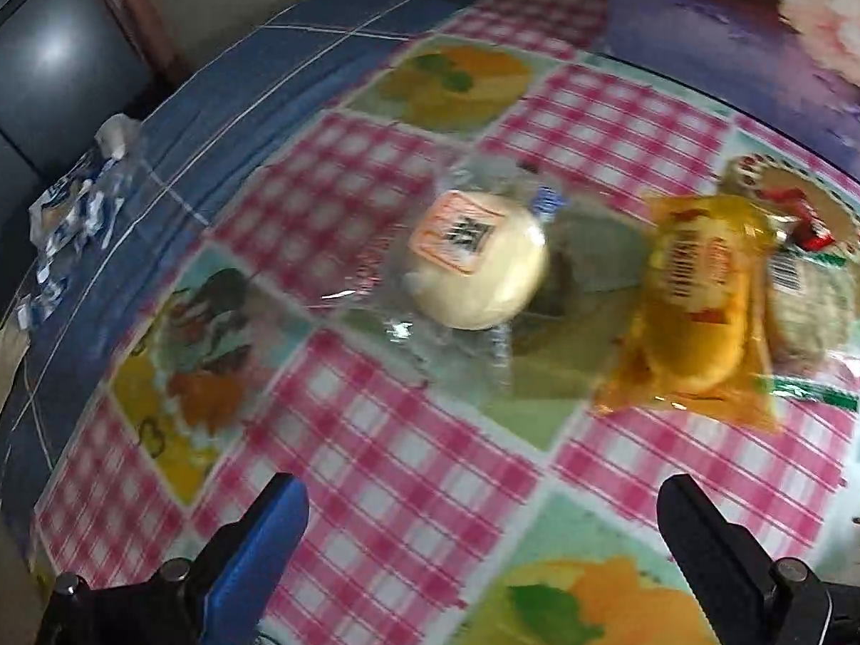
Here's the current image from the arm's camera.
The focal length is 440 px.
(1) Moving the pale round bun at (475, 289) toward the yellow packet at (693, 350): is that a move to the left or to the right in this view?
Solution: right
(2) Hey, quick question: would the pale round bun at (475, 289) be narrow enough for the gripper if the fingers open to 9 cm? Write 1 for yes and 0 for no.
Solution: 1
